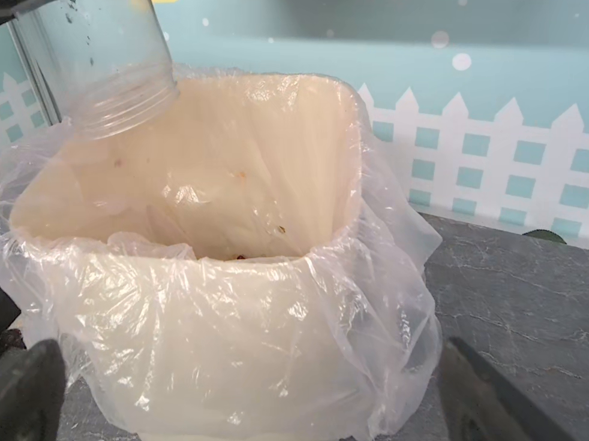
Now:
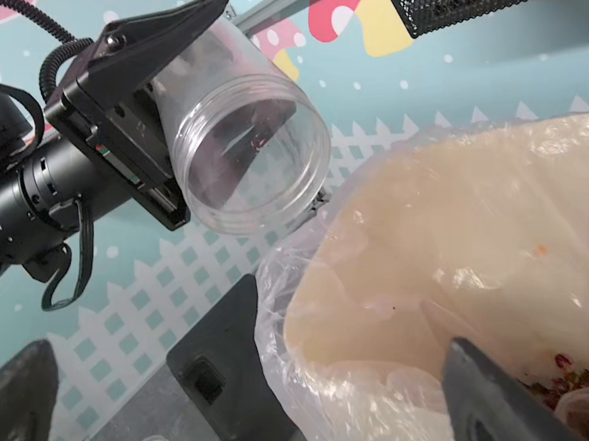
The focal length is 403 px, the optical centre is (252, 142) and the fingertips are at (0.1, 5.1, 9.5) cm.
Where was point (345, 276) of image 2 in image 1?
[82, 177]
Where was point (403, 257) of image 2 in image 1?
[138, 172]
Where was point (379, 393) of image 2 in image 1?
[100, 249]
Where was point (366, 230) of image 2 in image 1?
[109, 144]
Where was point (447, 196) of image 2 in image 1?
[182, 124]
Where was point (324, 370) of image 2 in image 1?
[49, 243]
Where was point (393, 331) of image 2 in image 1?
[119, 223]
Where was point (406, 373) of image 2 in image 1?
[125, 234]
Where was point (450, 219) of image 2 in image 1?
[182, 143]
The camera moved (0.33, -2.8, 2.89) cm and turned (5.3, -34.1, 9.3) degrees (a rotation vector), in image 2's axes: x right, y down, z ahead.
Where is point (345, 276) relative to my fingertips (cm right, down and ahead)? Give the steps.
Match in image 1: (82, 177)
Lens distortion: small, but non-square pixels can throw off triangulation
Depth by eye ≈ 26.3 cm
Right of the camera ≈ 6.1 cm
Down from the camera ≈ 8.2 cm
From the fingertips = (right, down, depth) − fingertips = (6.1, 8.2, 26.3) − (0.1, 5.1, 9.5) = (6.0, 3.1, 16.8) cm
Between the fingers? no
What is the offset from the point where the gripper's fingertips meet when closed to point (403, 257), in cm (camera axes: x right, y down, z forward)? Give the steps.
Match in image 1: (138, 172)
Lens distortion: small, but non-square pixels can throw off triangulation
Depth by eye ≈ 31.7 cm
Right of the camera ≈ 11.9 cm
Down from the camera ≈ 8.5 cm
From the fingertips = (right, down, depth) − fingertips = (11.9, 8.5, 31.7) − (0.1, 5.1, 9.5) = (11.8, 3.4, 22.2) cm
Between the fingers? no
